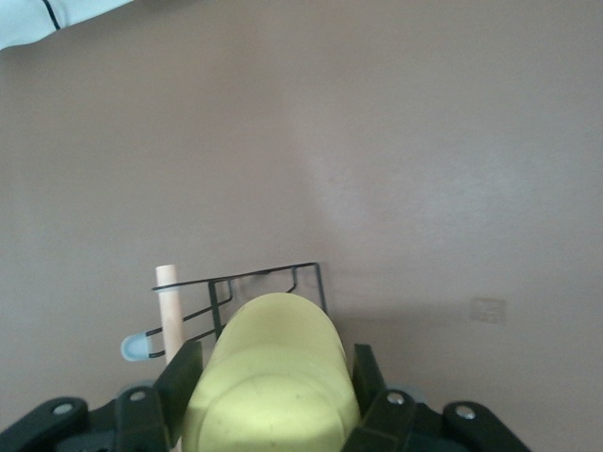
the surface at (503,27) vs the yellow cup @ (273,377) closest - the yellow cup @ (273,377)
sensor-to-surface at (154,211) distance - 18.1 inches
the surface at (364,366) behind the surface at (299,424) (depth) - 0.9 inches
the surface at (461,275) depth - 13.9 inches
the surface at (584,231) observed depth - 12.8 inches
